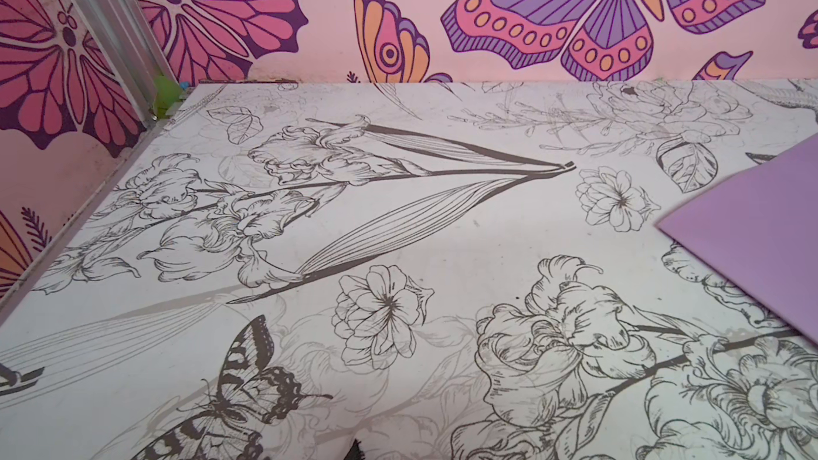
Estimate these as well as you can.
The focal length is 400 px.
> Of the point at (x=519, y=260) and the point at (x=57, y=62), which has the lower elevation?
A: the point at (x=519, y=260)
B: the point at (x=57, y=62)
A: the point at (x=519, y=260)
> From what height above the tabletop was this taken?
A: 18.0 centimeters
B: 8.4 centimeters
A: 18.0 centimeters
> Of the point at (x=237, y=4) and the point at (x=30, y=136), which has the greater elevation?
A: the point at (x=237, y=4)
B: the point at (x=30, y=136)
A: the point at (x=237, y=4)
